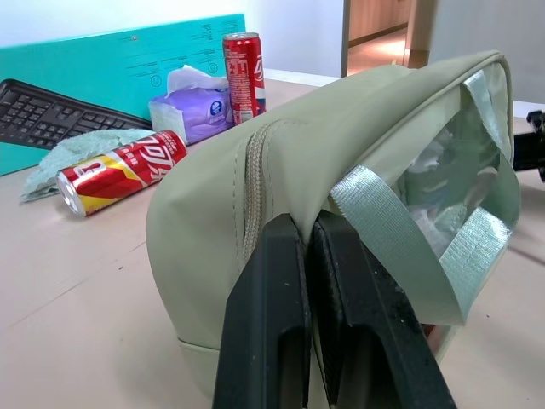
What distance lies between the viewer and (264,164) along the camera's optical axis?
10.9cm

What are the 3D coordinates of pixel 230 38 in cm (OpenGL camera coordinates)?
(-5.9, 23.2, -46.2)

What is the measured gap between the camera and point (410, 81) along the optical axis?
133 mm

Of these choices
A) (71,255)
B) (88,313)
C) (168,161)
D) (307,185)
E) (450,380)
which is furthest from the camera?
(168,161)

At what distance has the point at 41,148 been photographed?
0.47 metres

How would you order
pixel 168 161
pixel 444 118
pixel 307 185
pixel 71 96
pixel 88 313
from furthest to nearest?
pixel 71 96 → pixel 168 161 → pixel 88 313 → pixel 444 118 → pixel 307 185

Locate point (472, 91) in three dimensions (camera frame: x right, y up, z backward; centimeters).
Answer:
(9.8, 5.6, -16.3)

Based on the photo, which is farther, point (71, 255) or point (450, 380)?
point (71, 255)

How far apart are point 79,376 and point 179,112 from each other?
35.6 cm

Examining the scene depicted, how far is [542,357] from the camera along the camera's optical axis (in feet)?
0.67

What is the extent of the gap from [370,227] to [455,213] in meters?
0.12

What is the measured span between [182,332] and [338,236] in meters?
0.10

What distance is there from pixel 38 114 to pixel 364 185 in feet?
1.70

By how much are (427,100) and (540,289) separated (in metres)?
0.21

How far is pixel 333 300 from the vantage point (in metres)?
0.07

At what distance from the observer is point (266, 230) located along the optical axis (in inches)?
3.34

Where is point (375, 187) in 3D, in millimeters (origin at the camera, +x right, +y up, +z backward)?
(34, 6, -110)

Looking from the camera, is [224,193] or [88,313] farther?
[88,313]

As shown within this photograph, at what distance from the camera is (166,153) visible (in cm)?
40.1

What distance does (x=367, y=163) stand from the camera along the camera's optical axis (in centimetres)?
11.6

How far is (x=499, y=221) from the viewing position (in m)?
0.19

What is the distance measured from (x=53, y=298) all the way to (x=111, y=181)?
138 mm

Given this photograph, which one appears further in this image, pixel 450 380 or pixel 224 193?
pixel 450 380
